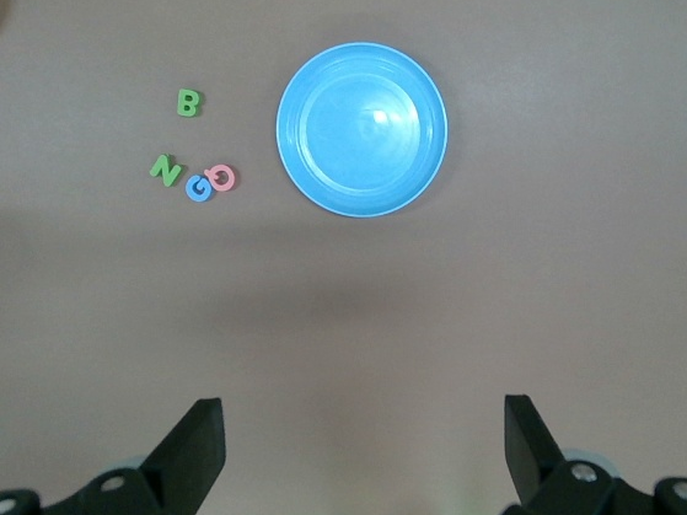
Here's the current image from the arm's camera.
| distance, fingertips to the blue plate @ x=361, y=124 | 44.5 cm. |
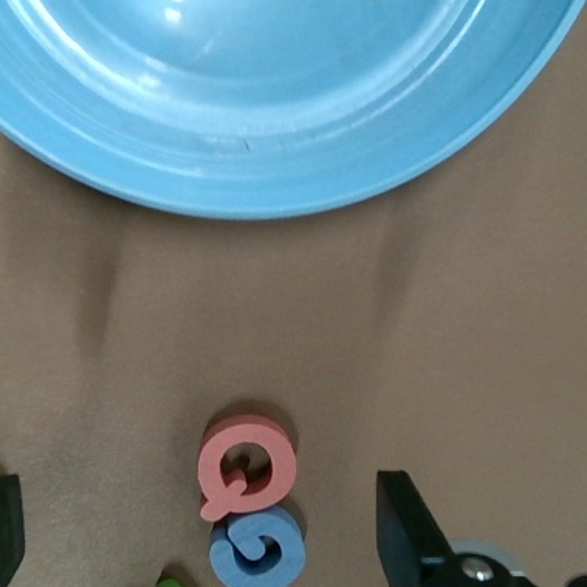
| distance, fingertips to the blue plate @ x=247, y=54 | 12.3 cm. |
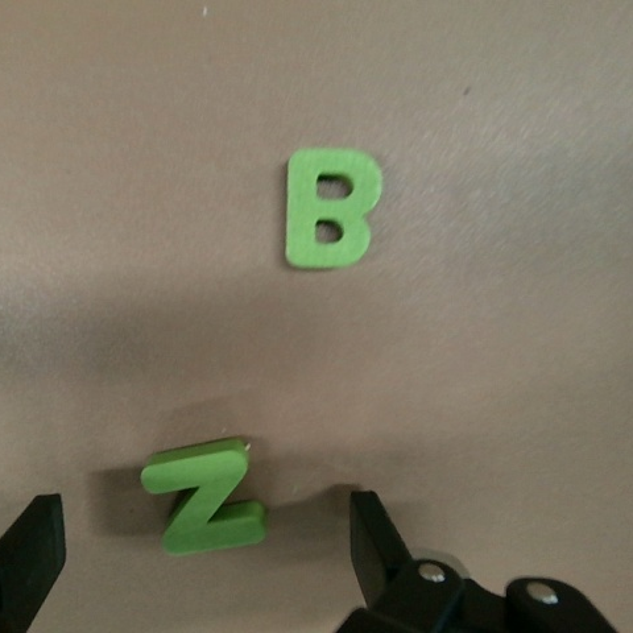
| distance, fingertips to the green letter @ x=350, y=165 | 11.2 cm. |
